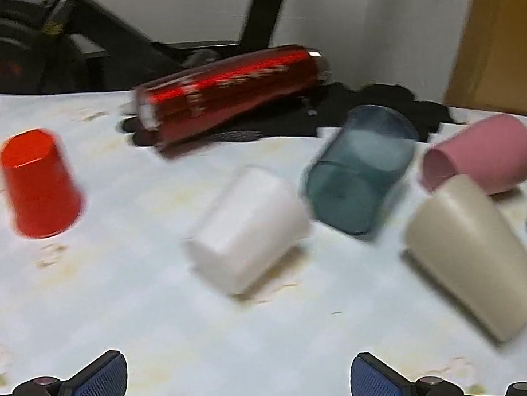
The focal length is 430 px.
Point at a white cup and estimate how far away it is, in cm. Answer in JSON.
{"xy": [248, 230], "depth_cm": 25.6}
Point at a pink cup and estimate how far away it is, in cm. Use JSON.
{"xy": [483, 152], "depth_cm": 31.8}
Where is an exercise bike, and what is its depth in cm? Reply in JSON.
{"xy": [27, 29], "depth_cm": 68.2}
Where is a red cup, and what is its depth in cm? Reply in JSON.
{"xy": [39, 184], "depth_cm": 28.3}
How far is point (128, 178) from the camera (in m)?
0.36
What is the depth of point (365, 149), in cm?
29.7
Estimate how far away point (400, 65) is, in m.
0.76
